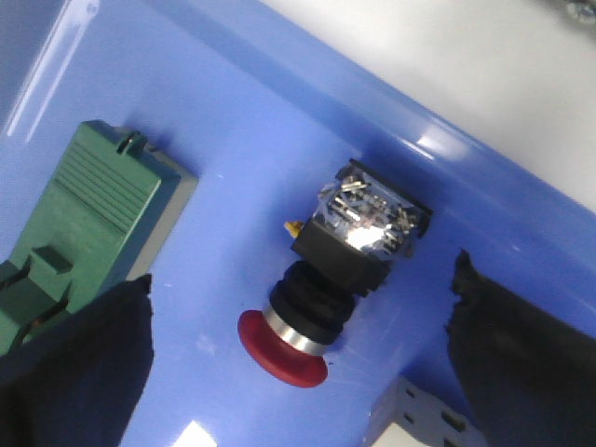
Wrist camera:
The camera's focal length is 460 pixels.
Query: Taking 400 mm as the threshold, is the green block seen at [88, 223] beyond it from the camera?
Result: Nope
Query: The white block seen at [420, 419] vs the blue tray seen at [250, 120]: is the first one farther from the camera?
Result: Nope
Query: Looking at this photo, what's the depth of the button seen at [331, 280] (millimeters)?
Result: About 158 mm
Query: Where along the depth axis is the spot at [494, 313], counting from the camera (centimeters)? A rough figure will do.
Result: About 9 cm
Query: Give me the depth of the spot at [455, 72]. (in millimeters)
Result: About 177 mm
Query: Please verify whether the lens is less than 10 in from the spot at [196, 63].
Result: Yep
